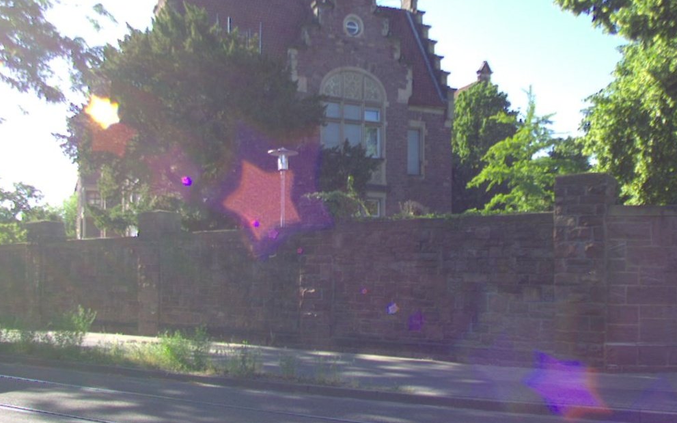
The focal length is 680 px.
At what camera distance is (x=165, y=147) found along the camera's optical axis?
23.0m

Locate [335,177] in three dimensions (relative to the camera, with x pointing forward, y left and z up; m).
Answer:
(21.75, 0.13, 1.03)

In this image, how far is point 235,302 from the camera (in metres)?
13.8

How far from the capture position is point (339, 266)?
12375 millimetres

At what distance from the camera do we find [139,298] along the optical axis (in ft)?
50.4

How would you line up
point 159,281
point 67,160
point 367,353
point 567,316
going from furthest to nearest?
point 67,160 → point 159,281 → point 367,353 → point 567,316

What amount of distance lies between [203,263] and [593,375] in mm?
8253

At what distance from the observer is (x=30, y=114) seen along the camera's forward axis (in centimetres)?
2266

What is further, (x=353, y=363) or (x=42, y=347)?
(x=42, y=347)

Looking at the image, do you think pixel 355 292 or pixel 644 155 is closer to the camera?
pixel 355 292

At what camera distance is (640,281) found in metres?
9.55

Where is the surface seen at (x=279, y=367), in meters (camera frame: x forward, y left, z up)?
(10.34, 0.92, -2.35)

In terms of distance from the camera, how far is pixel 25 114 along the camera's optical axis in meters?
22.7

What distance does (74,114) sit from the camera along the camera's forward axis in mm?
20381

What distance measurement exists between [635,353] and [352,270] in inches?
192

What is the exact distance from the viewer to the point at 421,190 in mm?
40027

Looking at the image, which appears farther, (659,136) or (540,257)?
(659,136)

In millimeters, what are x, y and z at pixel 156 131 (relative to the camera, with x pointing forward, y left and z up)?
(22759, 6044, 2556)

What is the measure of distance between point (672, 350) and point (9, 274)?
16863 mm

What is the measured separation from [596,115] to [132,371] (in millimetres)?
16041

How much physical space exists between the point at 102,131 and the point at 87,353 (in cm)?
1030

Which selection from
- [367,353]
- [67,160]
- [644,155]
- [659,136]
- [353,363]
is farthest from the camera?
[67,160]

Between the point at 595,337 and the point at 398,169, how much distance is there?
85.3ft
